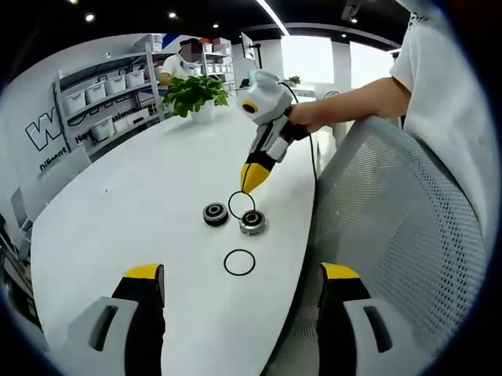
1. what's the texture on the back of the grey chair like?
it's a mesh with lots of tiny holes.
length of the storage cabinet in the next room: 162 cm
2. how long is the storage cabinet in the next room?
the storage cabinet in the next room is 162 cm long.
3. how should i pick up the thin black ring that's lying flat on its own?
pinch it gently by the edge so it doesn't stretch or slip away.
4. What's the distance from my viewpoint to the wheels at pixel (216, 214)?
About 0.271 m.
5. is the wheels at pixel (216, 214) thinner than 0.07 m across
Yes.
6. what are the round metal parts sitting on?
a smooth white table
